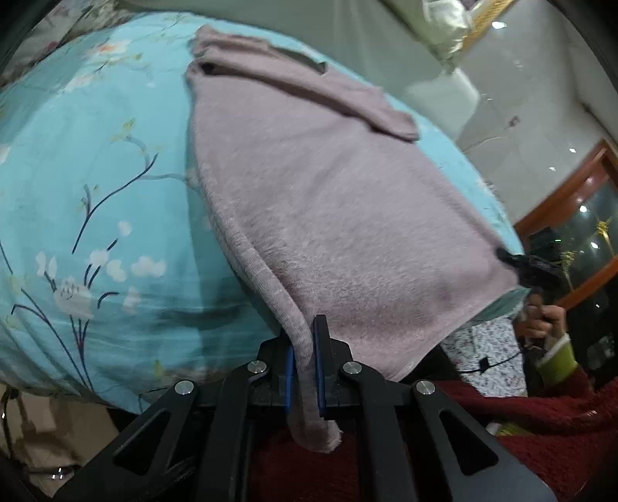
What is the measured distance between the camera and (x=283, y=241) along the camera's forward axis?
15.8 cm

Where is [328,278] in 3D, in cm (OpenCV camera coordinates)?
(1.7, 1.3, 16.4)

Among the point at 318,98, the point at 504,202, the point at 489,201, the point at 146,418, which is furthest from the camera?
the point at 504,202

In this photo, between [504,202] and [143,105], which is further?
[504,202]

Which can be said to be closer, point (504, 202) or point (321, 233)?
point (321, 233)

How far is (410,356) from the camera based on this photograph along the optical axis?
163 mm

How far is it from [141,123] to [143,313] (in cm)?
16.1

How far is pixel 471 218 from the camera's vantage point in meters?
0.35

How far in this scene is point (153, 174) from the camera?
0.13 meters

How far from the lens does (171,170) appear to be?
141mm

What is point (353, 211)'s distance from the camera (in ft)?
0.72

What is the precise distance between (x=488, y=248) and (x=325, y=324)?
372 mm

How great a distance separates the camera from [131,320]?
0.10m

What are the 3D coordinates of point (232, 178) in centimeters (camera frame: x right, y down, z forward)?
(-5.3, -6.0, 16.5)

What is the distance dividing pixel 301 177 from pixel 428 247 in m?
0.16

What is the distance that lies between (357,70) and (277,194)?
65.8cm

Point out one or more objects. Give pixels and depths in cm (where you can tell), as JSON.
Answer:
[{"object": "turquoise floral bedsheet", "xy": [97, 174]}, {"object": "soft mauve knitted sweater", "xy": [348, 216], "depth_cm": 21.2}]

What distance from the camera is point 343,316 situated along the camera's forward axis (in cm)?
16.0
